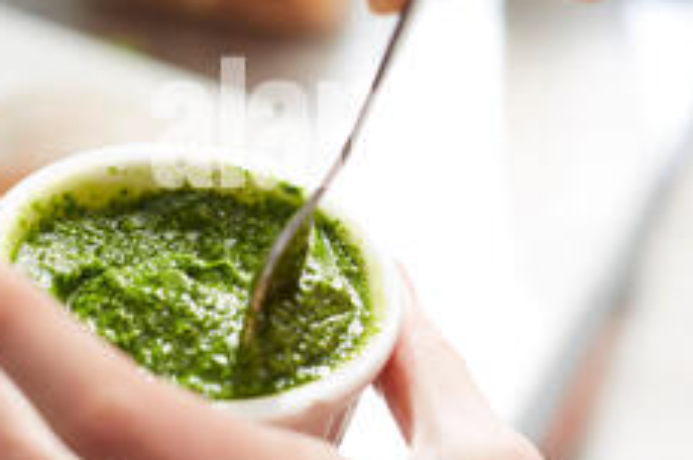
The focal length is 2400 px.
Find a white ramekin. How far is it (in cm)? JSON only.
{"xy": [192, 167], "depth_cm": 48.3}
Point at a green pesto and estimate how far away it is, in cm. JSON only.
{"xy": [201, 282], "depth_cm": 46.6}
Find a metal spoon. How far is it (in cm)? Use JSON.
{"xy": [307, 213], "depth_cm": 44.4}
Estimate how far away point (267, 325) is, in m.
0.452
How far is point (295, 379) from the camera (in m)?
0.448
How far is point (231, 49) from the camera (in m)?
0.892
